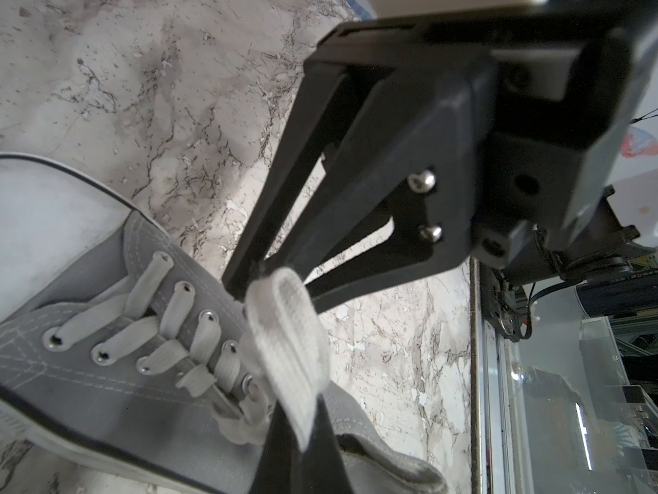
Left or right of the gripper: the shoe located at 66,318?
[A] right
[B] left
[B]
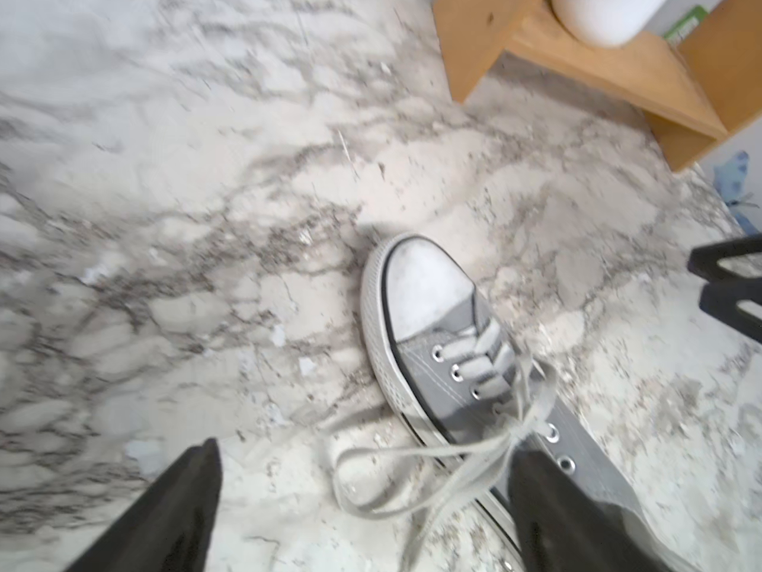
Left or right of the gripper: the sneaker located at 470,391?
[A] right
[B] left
[A]
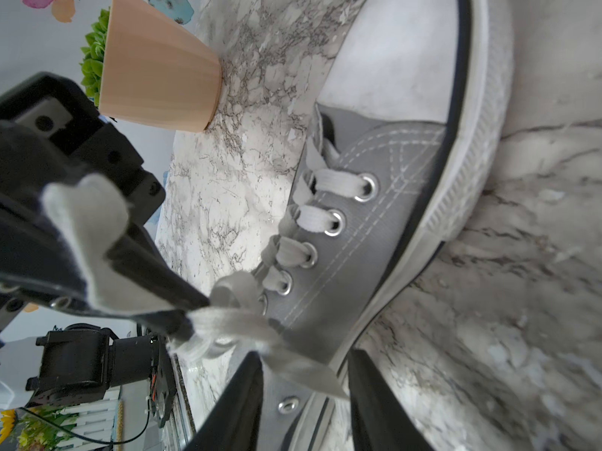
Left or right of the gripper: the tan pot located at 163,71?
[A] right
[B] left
[B]
